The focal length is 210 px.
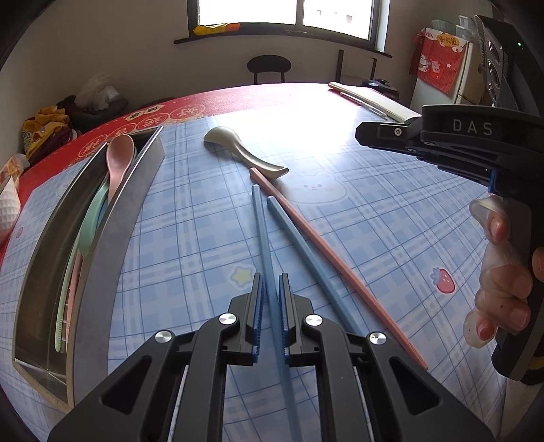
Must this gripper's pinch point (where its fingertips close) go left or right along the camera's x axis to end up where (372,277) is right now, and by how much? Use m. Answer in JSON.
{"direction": "right", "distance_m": 0.072}

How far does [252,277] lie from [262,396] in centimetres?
7.7

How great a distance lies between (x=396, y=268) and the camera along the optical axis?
0.449 ft

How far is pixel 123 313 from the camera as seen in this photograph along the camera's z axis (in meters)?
0.110

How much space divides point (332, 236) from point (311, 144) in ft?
0.464

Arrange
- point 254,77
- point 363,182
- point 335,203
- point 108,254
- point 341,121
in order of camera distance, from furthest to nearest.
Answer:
point 254,77, point 341,121, point 363,182, point 335,203, point 108,254

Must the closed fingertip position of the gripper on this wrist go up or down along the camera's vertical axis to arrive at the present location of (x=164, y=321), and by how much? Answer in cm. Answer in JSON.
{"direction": "down", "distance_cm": 2.6}

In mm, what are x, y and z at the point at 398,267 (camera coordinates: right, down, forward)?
(99, 32, 137)

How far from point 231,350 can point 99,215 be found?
0.546 ft

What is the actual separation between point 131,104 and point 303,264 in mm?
1268

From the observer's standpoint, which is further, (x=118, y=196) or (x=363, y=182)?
(x=363, y=182)

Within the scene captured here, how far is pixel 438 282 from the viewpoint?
12.6cm

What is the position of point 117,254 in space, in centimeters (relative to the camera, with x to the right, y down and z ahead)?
(-11.5, 2.1, 12.7)

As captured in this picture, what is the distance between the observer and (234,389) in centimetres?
8.8

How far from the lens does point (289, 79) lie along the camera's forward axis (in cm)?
108.1

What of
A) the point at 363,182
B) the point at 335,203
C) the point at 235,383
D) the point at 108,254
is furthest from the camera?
the point at 363,182

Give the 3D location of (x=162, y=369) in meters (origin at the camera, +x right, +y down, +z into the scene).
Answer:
(-0.032, 0.043, 0.045)

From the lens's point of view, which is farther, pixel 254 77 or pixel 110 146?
pixel 254 77

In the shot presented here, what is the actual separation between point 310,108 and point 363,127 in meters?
0.254

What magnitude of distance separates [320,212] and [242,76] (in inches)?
46.66

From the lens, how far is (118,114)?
0.742m

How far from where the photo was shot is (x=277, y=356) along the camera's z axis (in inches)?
4.00

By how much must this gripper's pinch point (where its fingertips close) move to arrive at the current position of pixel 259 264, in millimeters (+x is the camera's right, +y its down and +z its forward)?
(-7, -9, 10)

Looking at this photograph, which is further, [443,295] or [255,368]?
[443,295]

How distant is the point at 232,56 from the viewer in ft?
2.838

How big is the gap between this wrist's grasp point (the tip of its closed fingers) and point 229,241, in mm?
43

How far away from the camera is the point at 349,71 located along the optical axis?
112.3 centimetres
